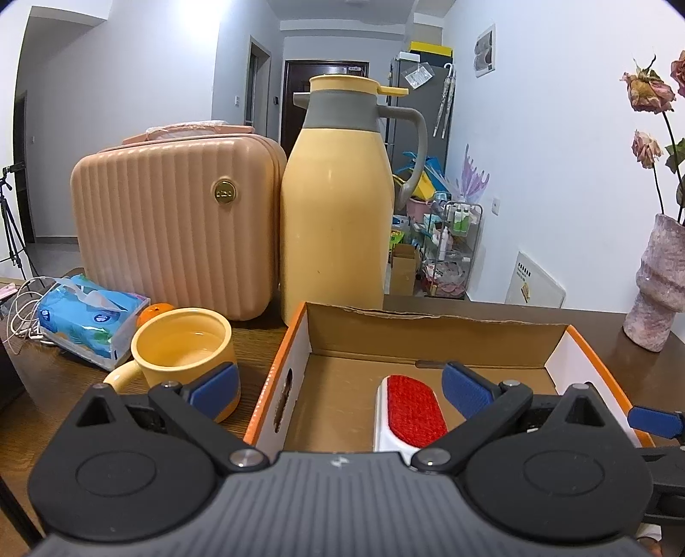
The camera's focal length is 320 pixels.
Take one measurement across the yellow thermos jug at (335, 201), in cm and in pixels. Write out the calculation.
Actual size ≈ 13.7 cm
Opposite edges: (281, 194), (396, 209)
Size in pixels = √((396 − 281)² + (209 − 194)²) = 116 px
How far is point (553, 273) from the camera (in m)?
1.066
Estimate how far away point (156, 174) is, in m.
0.306
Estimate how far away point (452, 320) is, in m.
0.331
